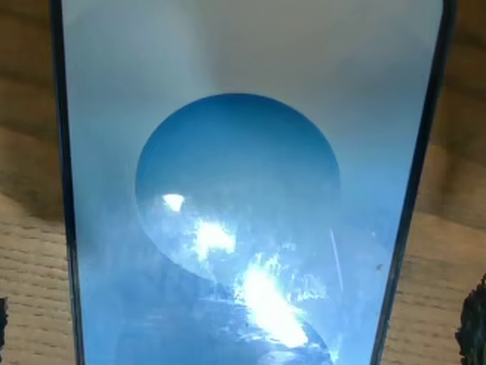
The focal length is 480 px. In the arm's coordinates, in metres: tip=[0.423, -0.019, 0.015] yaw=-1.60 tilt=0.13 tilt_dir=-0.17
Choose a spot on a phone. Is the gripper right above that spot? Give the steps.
Phone: pixel (248, 171)
Where the gripper would land: (231, 265)
Offset right in the picture ≈ 0.003 m
Offset up in the picture ≈ 0.023 m
Picture right, in the arm's axes = (cos(yaw), sin(yaw)) = (cos(-1.60), sin(-1.60)) = (-0.029, -1.000)
Picture up, in the arm's axes = (-sin(yaw), cos(yaw)) = (1.000, -0.029)
Move = offset right · picture right + offset up · picture up = 0.003 · (-0.029, -1.000) + 0.023 · (1.000, -0.029) = (0.023, -0.004) m
New position = tip + move = (0.423, -0.019) + (0.023, -0.004) = (0.446, -0.023) m
Length of the move = √(0.023² + (-0.004)²) = 0.023 m
Lined up (within 0.02 m)? 0.023 ≥ 0.02, so no
